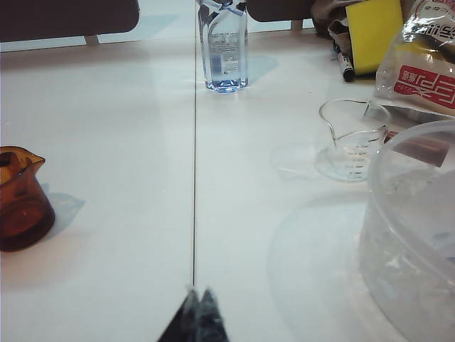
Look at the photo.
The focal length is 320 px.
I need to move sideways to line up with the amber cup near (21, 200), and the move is 147 mm to the left.
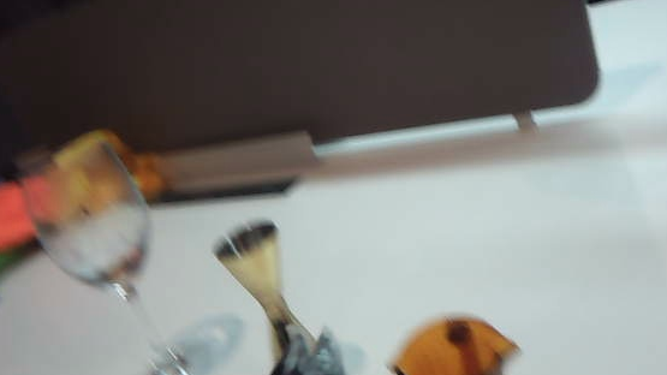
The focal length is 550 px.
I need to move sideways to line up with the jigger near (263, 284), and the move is 62 mm to the left.
